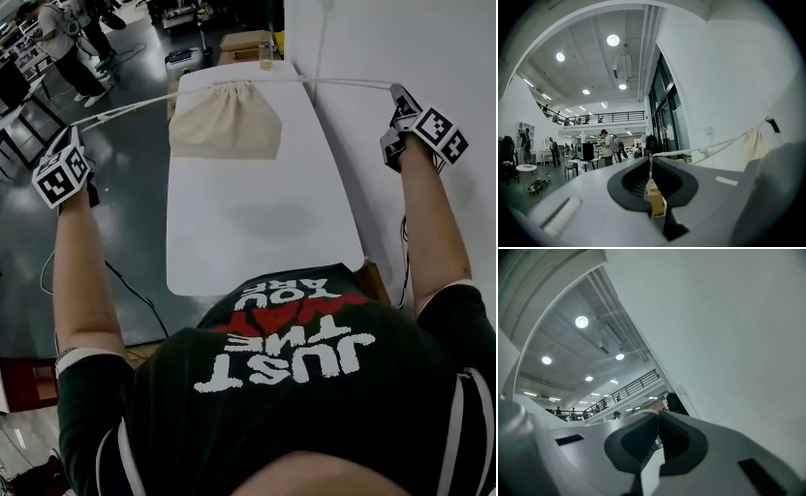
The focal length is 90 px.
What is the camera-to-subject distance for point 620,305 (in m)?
2.904

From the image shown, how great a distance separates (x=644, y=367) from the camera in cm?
746.2

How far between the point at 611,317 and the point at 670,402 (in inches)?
210.04

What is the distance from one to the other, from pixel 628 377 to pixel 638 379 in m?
1.129

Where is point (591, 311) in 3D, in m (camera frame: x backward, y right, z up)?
(-3.294, -3.165, 3.032)

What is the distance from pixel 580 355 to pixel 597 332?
2.355 meters

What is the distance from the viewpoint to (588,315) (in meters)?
3.382

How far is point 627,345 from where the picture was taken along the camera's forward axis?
6073 millimetres

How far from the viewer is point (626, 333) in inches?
171.96

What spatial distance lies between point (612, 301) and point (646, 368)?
17.928ft

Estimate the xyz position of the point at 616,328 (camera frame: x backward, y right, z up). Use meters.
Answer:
(-4.669, -2.203, 2.631)

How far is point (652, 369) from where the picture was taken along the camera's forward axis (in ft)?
23.582

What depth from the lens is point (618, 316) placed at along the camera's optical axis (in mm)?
3321

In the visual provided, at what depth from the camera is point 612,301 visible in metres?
2.609

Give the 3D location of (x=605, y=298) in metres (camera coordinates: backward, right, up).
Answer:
(-2.414, -1.867, 2.785)

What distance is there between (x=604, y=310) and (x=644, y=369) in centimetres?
519.9

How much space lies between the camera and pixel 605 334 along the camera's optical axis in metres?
4.370

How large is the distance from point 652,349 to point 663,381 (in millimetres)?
4146
